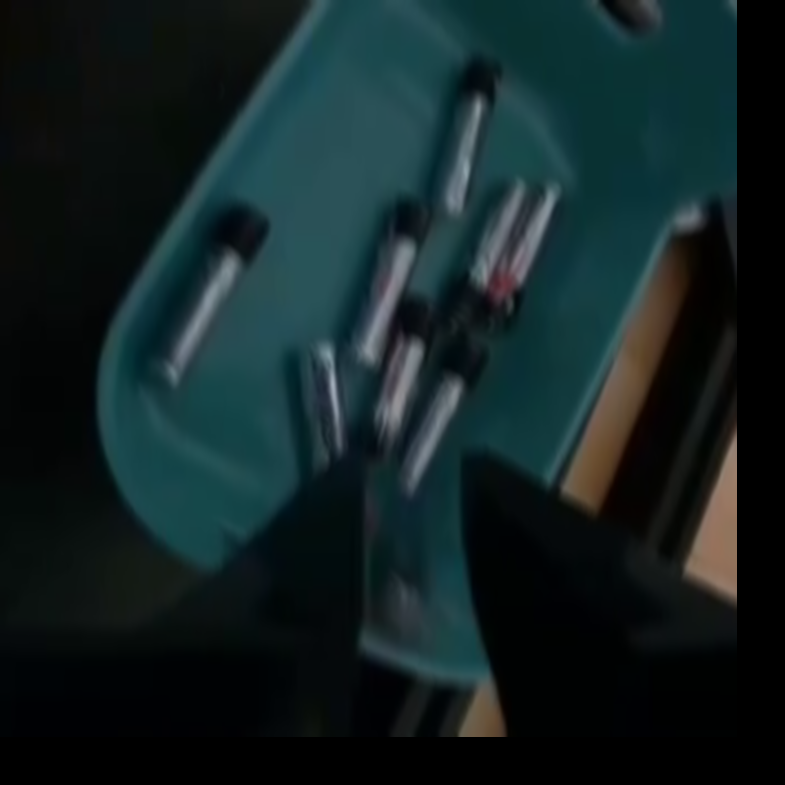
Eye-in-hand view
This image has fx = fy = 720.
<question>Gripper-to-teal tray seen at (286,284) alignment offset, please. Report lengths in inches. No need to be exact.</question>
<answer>1 inch to the left; 0 inches up</answer>
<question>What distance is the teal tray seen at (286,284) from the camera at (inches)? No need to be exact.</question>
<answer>about 7 inches</answer>
